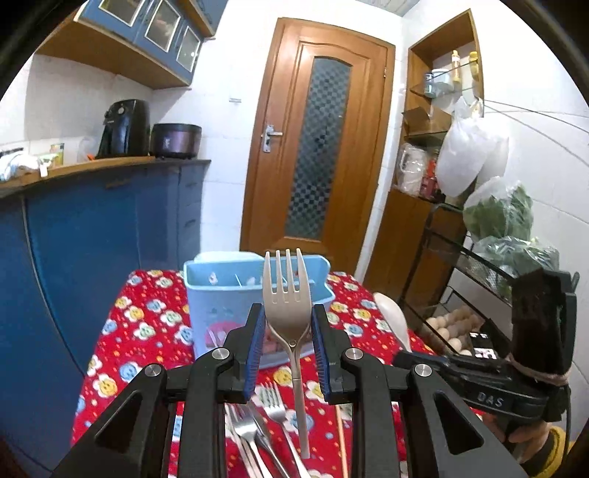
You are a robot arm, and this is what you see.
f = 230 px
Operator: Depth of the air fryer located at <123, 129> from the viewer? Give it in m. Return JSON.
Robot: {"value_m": 0.671}
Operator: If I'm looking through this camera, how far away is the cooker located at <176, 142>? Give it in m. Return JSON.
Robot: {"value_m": 1.027}
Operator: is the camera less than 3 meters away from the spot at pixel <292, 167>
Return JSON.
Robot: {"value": true}
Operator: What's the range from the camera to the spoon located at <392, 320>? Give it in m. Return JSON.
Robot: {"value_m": 0.178}
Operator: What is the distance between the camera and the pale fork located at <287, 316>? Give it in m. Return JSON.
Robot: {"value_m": 0.118}
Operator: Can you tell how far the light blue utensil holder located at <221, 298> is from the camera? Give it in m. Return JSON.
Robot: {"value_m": 0.226}
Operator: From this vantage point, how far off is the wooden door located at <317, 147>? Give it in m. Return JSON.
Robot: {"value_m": 1.353}
